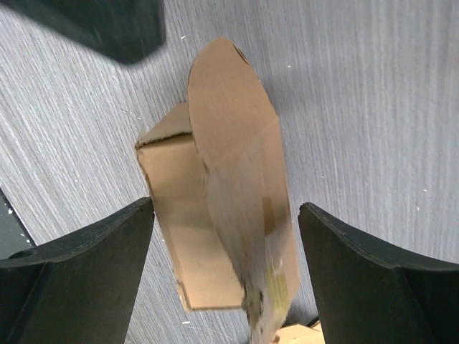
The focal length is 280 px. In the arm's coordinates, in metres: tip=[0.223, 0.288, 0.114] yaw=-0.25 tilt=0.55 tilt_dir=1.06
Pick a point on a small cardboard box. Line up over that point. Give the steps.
Small cardboard box: at (211, 160)
Where the gripper would land: (225, 205)
Gap right in the image ≈ -0.011 m
Gap up in the image ≈ 0.039 m
Image right, in the arm's axes = (cos(yaw), sin(yaw)) = (cos(-0.25), sin(-0.25)) = (0.969, -0.247)
Image up, in the arm's axes = (-sin(yaw), cos(yaw)) = (0.247, 0.969)
Move = gap right × image right + gap up × image up = -0.011 × (0.969, -0.247) + 0.039 × (0.247, 0.969) = (-0.001, 0.041) m
Goal = tip + move = (0.223, 0.288) + (-0.001, 0.041) = (0.222, 0.329) m
Length of the move = √((-0.001)² + 0.041²) = 0.041 m
Lined up before moving (within 0.02 m)? 0.041 ≥ 0.02, so no
